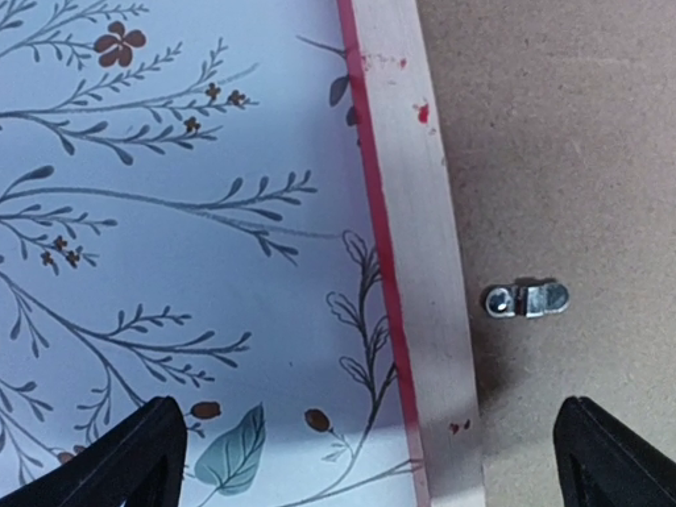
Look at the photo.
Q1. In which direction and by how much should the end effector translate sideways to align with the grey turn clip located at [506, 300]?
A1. 36 mm to the right

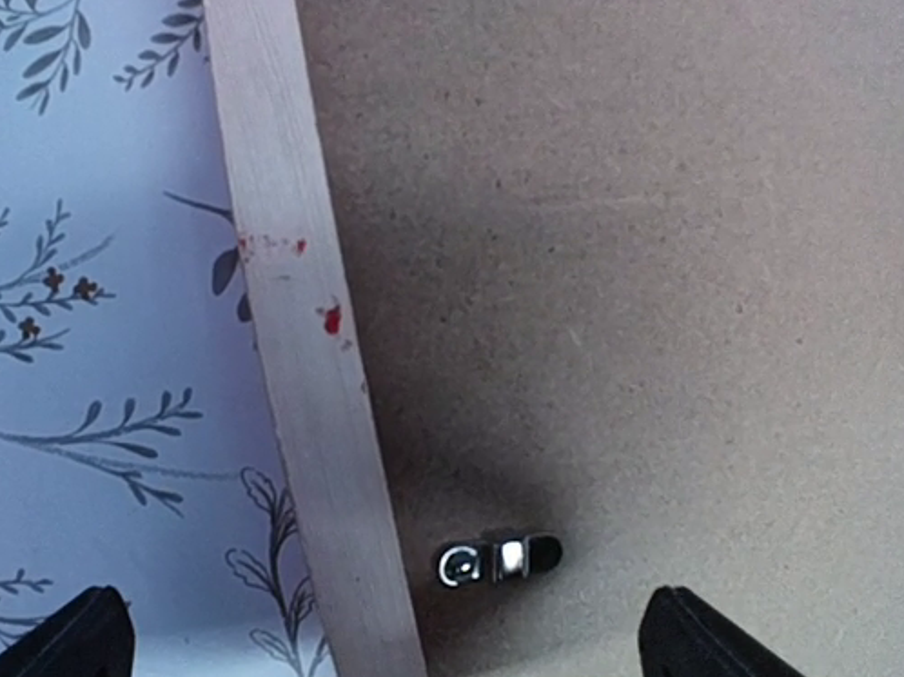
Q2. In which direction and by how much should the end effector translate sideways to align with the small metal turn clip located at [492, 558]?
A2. 20 mm to the right

